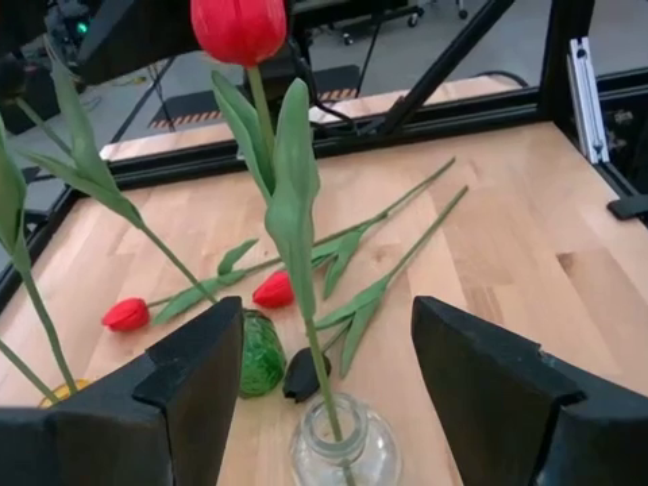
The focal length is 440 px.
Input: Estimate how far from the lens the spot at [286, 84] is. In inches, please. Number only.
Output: 22
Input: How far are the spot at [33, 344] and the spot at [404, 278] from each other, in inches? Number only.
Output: 16
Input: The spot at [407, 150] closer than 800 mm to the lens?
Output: yes
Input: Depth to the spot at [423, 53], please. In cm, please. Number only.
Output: 300
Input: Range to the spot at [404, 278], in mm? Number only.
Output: 450
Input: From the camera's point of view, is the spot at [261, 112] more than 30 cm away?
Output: no
